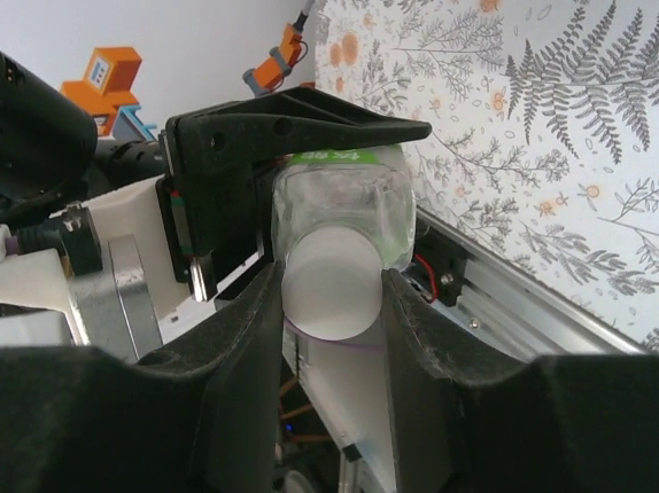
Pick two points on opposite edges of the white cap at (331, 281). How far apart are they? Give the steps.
Actual size ≈ 3.7 cm
Endpoints: (331, 226), (331, 339)
Apparent size = 339 - 226 = 113 px
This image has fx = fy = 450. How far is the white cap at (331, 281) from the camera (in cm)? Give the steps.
Depth = focal length · actual size / apparent size = 450 · 3.7 / 113 = 14.7 cm
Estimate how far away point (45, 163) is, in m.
0.207
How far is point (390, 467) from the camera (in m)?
0.699
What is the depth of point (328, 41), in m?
0.614
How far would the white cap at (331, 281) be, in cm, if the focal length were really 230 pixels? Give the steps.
Depth = focal length · actual size / apparent size = 230 · 3.7 / 113 = 7.5 cm
